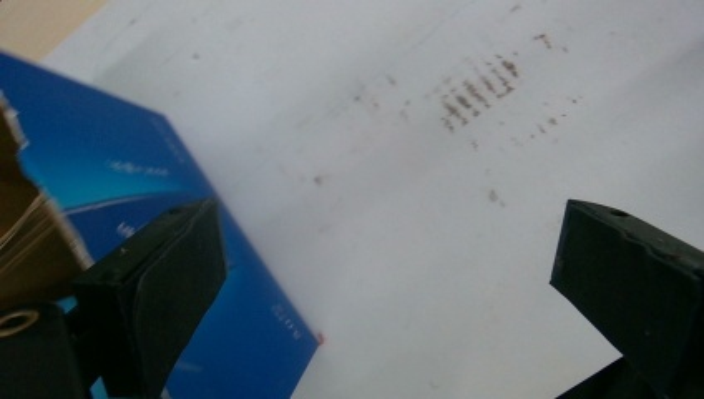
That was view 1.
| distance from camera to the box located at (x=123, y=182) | 8 in |
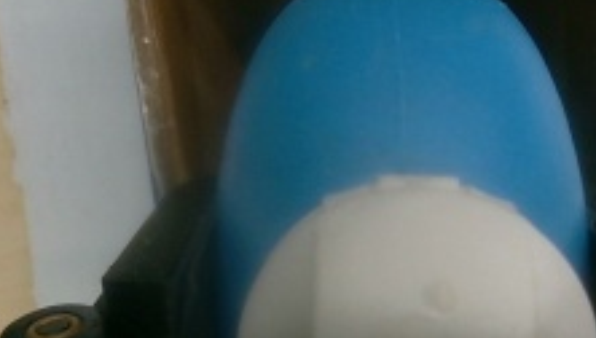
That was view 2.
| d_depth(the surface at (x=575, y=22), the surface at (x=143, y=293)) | 2 in |
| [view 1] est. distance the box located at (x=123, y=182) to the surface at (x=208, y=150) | 5 in |
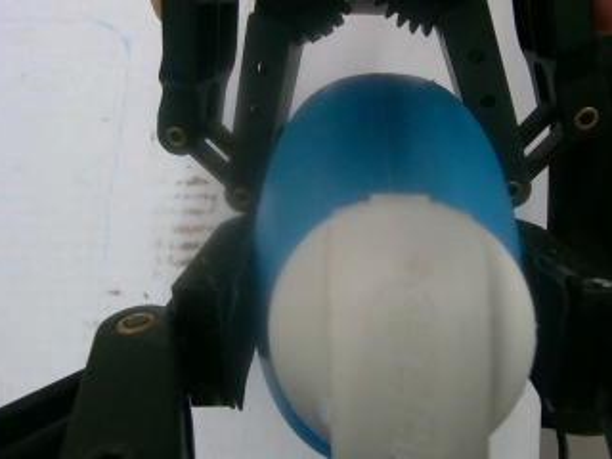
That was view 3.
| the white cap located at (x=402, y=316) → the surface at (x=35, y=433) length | 2 in |
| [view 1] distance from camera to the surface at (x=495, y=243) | 12 in |
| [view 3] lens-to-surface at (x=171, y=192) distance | 12 in |
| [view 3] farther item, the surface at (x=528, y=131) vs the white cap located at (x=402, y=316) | The surface at (x=528, y=131) |
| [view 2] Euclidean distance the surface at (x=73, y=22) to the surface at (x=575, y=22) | 10 in |
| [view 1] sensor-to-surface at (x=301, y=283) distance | 12 in |
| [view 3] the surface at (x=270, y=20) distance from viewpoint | 4 in |
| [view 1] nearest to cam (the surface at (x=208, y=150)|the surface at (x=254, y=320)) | The surface at (x=254, y=320) |
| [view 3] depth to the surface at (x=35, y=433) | 3 in |
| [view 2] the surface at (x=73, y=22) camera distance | 12 in |
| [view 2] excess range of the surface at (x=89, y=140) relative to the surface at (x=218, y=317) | 8 in |
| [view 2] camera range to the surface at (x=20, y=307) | 13 in |
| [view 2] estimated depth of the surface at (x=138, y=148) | 12 in |
